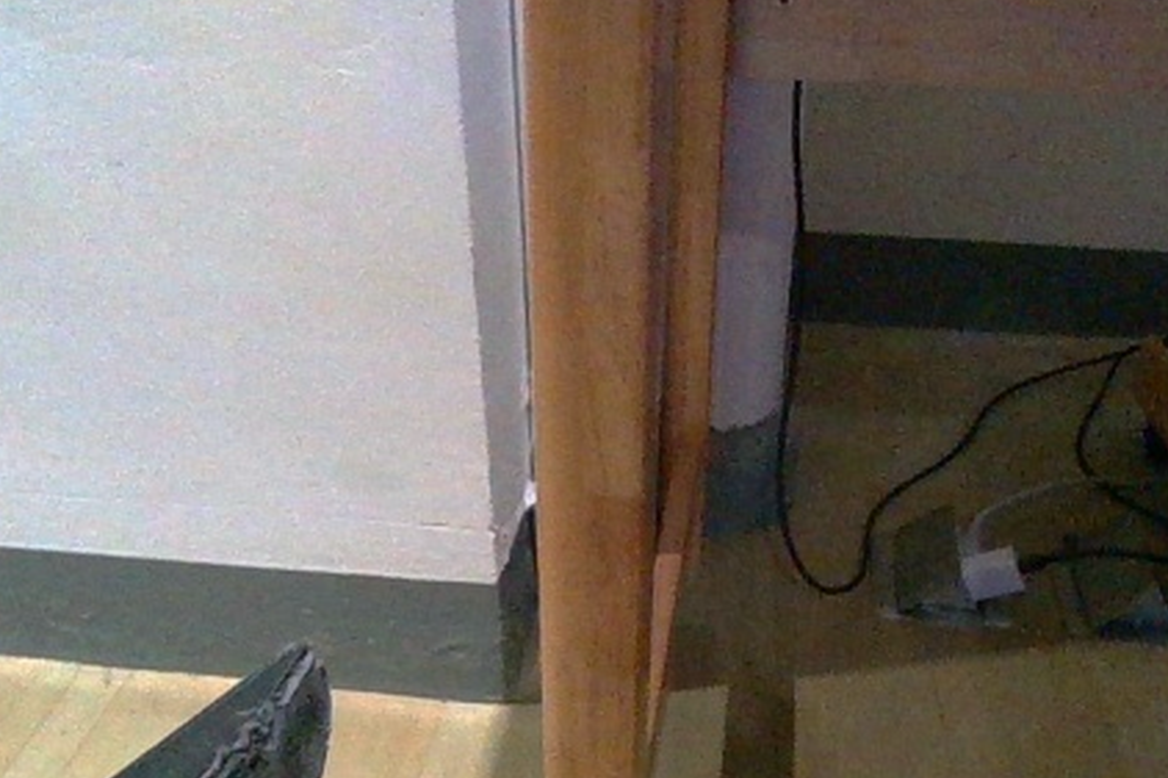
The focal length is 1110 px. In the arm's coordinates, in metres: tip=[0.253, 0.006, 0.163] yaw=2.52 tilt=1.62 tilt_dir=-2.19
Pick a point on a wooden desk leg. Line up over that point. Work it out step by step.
Wooden desk leg: pixel (588, 480)
Spot straight below the gripper: below the image
Offset right in the image ≈ -0.029 m
Offset up in the image ≈ 0.234 m
Image right, in the arm's axes = (cos(yaw), sin(yaw)) = (cos(2.52), sin(2.52)) = (-0.813, 0.582)
Image up, in the arm's axes = (-sin(yaw), cos(yaw)) = (-0.582, -0.813)
Move = offset right × image right + offset up × image up = -0.029 × (-0.813, 0.582) + 0.234 × (-0.582, -0.813) = (-0.113, -0.207) m
Goal = tip + move = (0.253, 0.006) + (-0.113, -0.207) = (0.140, -0.201) m
Distance to move = √((-0.113)² + (-0.207)²) = 0.236 m
Lined up to begin with (within 0.02 m)? 0.236 ≥ 0.02, so no
